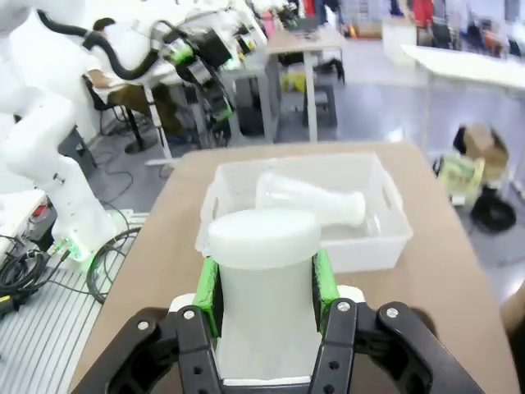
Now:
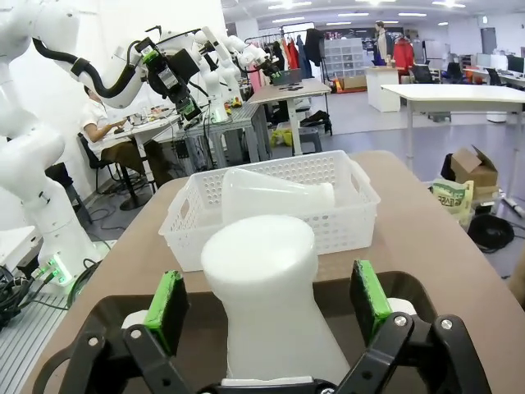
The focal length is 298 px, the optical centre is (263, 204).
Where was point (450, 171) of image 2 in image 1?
[462, 143]
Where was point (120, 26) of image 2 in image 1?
out of view
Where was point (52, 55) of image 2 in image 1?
[60, 29]
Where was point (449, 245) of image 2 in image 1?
[463, 273]
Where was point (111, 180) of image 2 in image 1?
[115, 121]
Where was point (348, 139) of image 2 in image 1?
[360, 91]
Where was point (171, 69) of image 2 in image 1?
[202, 60]
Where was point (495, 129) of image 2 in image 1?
[510, 102]
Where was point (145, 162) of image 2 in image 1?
[152, 106]
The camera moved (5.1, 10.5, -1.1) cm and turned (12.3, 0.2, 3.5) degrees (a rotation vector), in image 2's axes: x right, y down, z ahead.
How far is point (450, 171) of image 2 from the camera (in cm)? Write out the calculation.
Match in image 1: (462, 143)
Lens distortion: too large to triangulate
Depth ~ 186.6 cm
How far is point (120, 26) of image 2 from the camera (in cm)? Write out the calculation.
Match in image 1: out of view, so can't triangulate
Depth ~ 340.6 cm
